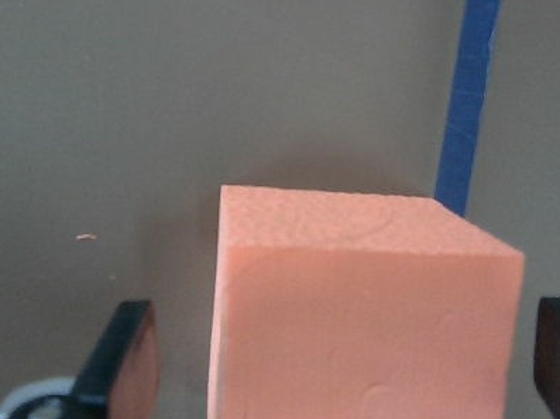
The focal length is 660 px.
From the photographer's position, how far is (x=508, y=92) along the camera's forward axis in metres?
0.183

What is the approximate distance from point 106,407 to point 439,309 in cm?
6.3

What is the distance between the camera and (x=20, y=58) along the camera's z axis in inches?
6.64

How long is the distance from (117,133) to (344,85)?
62mm

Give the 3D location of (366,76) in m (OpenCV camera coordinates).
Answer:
(0.024, -0.036, 0.178)

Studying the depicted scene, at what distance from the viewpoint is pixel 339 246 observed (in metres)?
0.125

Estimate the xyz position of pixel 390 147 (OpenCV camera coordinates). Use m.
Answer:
(0.031, -0.017, 0.183)

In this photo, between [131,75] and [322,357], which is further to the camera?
[131,75]

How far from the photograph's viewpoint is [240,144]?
0.179 metres

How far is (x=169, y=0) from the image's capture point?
0.554 ft

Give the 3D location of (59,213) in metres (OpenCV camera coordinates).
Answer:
(-0.059, 0.001, 0.178)

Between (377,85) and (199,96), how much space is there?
49 mm

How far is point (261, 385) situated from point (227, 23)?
0.094 metres

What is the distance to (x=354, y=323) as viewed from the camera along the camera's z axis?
0.415 feet

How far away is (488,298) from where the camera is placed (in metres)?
0.128

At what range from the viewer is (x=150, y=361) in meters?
0.148

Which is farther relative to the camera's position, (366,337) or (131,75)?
(131,75)

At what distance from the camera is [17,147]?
17.4 cm

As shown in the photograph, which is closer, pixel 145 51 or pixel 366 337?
pixel 366 337

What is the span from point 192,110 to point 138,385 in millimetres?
73

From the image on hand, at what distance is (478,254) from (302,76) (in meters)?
0.074
